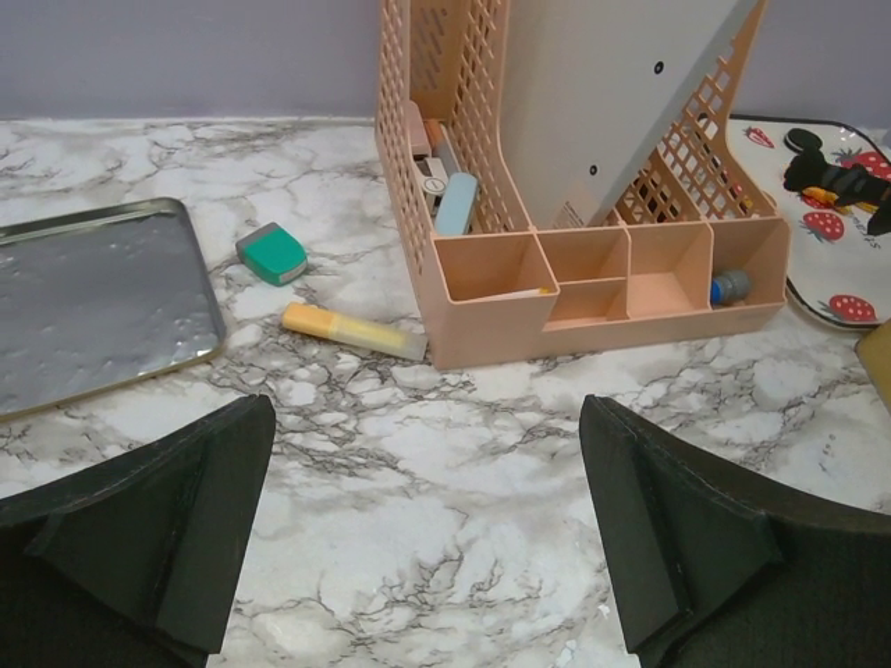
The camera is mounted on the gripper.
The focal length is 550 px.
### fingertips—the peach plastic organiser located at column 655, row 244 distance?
About 15 inches straight-line.

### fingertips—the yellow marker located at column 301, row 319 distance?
About 12 inches straight-line.

